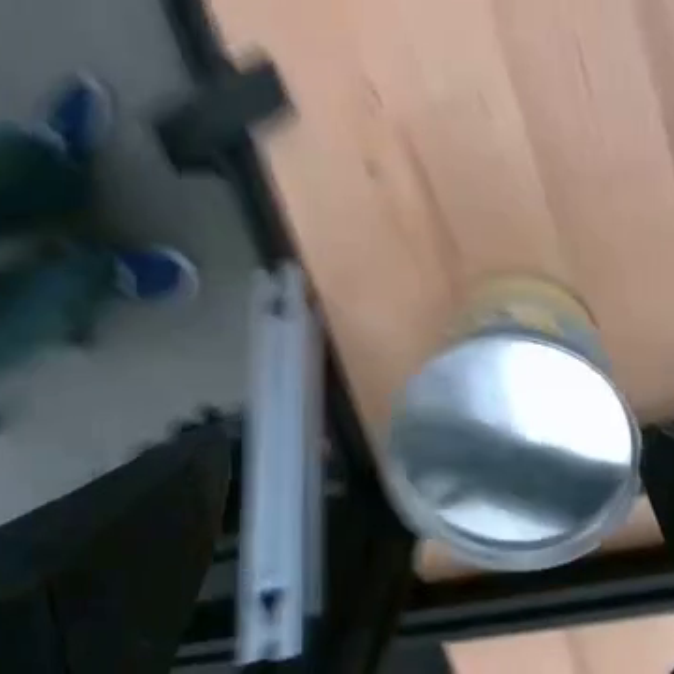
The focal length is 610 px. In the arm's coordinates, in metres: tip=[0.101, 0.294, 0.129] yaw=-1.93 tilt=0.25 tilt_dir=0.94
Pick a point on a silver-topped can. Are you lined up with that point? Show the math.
Silver-topped can: pixel (513, 446)
Going straight down, the gripper lands at: (473, 360)
Offset right in the picture ≈ 0.012 m
Offset up in the picture ≈ -0.022 m
Picture right, in the arm's axes = (cos(yaw), sin(yaw)) = (cos(-1.93), sin(-1.93)) = (-0.352, -0.936)
Picture up, in the arm's axes = (-sin(yaw), cos(yaw)) = (0.936, -0.352)
Move = offset right × picture right + offset up × picture up = 0.012 × (-0.352, -0.936) + (-0.022) × (0.936, -0.352) = (-0.025, -0.003) m
Goal = tip + move = (0.101, 0.294) + (-0.025, -0.003) = (0.076, 0.291) m
Length of the move = √((-0.025)² + (-0.003)²) = 0.025 m
Lined up (within 0.02 m)? 0.025 ≥ 0.02, so no
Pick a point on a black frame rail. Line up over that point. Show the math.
Black frame rail: pixel (339, 416)
Going straight down, the gripper lands at: (473, 360)
Offset right in the picture ≈ -0.067 m
Offset up in the picture ≈ -0.064 m
Picture right, in the arm's axes = (cos(yaw), sin(yaw)) = (cos(-1.93), sin(-1.93)) = (-0.352, -0.936)
Picture up, in the arm's axes = (-sin(yaw), cos(yaw)) = (0.936, -0.352)
Move = offset right × picture right + offset up × picture up = -0.067 × (-0.352, -0.936) + (-0.064) × (0.936, -0.352) = (-0.036, 0.085) m
Goal = tip + move = (0.101, 0.294) + (-0.036, 0.085) = (0.065, 0.379) m
Length of the move = √((-0.036)² + 0.085²) = 0.092 m
Lined up already (within 0.02 m)? 0.092 ≥ 0.02, so no
